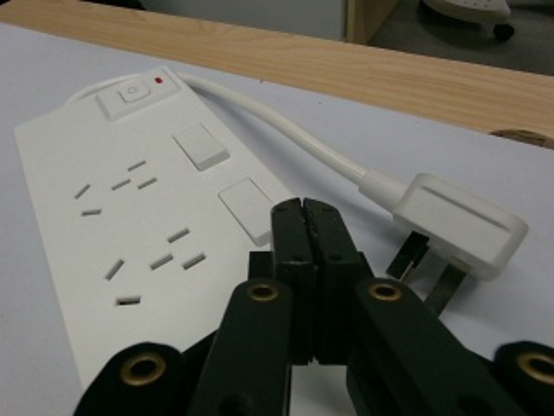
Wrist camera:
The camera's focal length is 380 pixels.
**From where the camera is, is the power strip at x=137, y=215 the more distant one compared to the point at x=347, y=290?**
yes

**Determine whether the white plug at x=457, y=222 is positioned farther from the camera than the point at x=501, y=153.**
no

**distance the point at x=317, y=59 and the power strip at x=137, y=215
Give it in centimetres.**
about 20.1 centimetres

